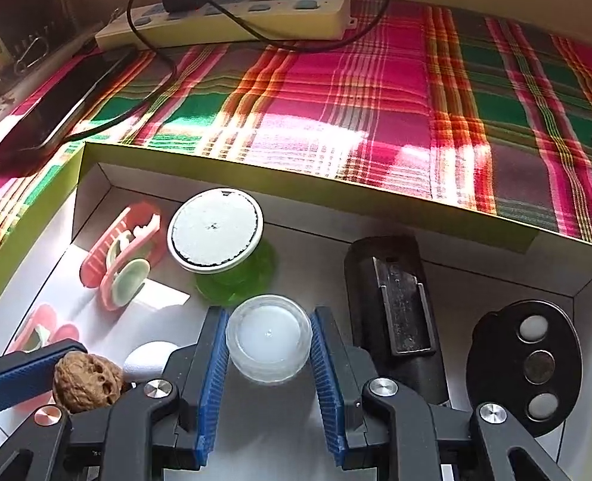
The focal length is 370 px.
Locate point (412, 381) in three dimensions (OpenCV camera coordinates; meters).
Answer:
(0.034, 0.041, 0.097)

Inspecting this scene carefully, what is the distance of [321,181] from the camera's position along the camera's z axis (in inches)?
4.98

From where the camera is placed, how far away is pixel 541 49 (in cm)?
25.1

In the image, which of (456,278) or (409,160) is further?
(409,160)

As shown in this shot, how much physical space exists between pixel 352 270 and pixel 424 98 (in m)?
0.14

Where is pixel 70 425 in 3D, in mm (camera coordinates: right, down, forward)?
(-49, 42, 63)

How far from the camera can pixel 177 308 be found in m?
0.14

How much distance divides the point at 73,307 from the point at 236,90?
16.8 centimetres

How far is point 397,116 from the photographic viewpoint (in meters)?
0.20

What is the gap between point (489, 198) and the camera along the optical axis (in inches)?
6.29

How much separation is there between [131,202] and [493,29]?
34.6cm

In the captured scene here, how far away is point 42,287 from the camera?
0.495ft

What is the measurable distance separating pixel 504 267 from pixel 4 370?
184 mm

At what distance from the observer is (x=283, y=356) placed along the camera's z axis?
11.0 centimetres

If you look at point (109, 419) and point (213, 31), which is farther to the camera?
point (213, 31)

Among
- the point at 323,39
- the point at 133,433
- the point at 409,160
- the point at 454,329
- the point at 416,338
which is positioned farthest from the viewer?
the point at 323,39

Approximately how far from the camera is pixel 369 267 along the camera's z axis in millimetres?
120

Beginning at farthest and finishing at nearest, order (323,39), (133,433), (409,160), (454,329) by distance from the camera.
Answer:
(323,39) > (409,160) > (454,329) > (133,433)

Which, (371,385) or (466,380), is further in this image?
(466,380)

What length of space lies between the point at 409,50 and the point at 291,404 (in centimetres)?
25.6

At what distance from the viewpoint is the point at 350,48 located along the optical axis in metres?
0.25

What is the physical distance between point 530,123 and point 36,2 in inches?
21.74

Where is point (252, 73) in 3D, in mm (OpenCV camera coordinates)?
(-29, -118, 239)
